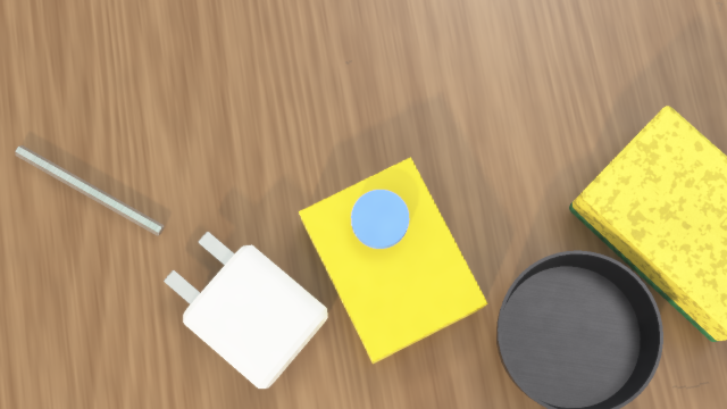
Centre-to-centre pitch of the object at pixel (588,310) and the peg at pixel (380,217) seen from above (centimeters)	9.5
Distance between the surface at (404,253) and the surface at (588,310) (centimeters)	8.4
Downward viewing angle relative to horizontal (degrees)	78
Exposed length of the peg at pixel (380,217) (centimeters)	0.6
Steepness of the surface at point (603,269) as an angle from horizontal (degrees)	83
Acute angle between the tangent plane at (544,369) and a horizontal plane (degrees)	0
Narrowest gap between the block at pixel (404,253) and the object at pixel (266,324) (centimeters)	0.7
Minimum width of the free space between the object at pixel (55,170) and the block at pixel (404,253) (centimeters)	6.1
